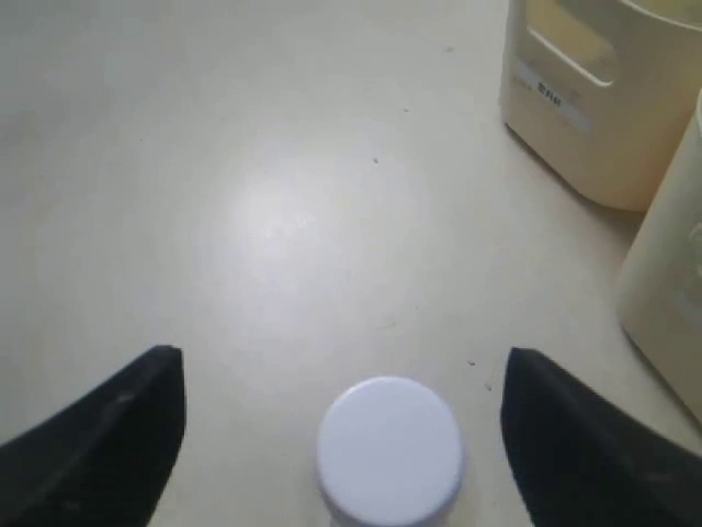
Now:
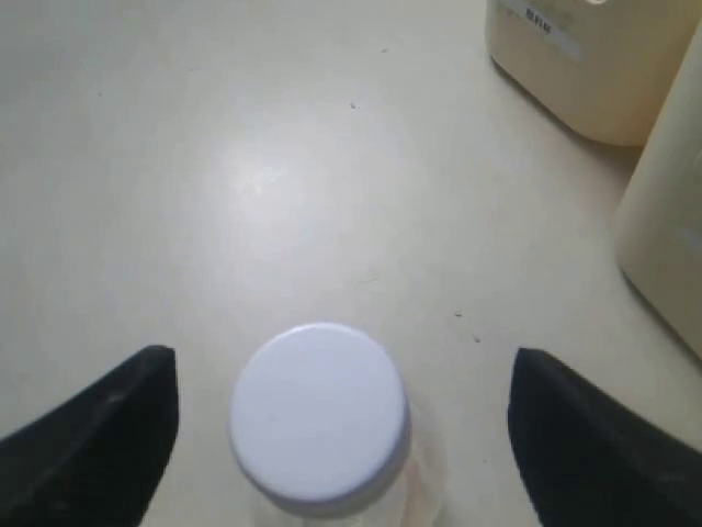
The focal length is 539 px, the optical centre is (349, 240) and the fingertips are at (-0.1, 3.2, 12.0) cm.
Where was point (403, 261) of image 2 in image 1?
[419, 310]
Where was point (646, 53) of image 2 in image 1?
[649, 130]
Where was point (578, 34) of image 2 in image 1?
[587, 110]
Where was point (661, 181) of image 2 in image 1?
[660, 250]
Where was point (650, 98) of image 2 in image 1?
[653, 170]
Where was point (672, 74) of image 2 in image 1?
[673, 149]
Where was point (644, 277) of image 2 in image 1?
[643, 336]
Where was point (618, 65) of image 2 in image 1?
[622, 139]
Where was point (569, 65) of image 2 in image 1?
[578, 136]
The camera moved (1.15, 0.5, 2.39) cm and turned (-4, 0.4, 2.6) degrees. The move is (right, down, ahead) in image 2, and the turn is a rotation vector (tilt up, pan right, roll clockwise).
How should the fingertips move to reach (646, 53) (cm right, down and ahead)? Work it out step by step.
Same point in image 1: (649, 130)
Lens distortion: small
With the camera's turn undone = (649, 130) rotated by (4, -0.4, -2.6) degrees = (643, 77)
Parallax in y = 77 - 53 = 24 px
Pixels from centre = 77 - 240 = -163 px
Depth = (focal length * move down - pixels from centre * move ahead) / parallax = (539 * 0.5 - (-163) * 2.39) / 24 = (269.5 - (-389.57)) / 24 = 659.07 / 24 = 27.5 cm
Right of the camera ~ 15.0 cm
Down from the camera ~ -9.4 cm
From the fingertips = (right, down, depth) - fingertips = (15.0, -9.4, 27.5) - (-0.1, 3.2, 12.0) = (15.1, -12.6, 15.5) cm
Between the fingers? no
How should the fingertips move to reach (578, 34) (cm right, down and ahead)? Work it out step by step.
Same point in image 1: (587, 110)
Lens distortion: small
With the camera's turn undone = (587, 110) rotated by (4, -0.4, -2.6) degrees = (580, 59)
Parallax in y = 59 - 34 = 25 px
Pixels from centre = 59 - 240 = -181 px
Depth = (focal length * move down - pixels from centre * move ahead) / parallax = (539 * 0.5 - (-181) * 2.39) / 25 = (269.5 - (-432.59)) / 25 = 702.09 / 25 = 28.1 cm
Right of the camera ~ 11.8 cm
Down from the camera ~ -10.6 cm
From the fingertips = (right, down, depth) - fingertips = (11.8, -10.6, 28.1) - (-0.1, 3.2, 12.0) = (11.9, -13.8, 16.1) cm
Between the fingers? no
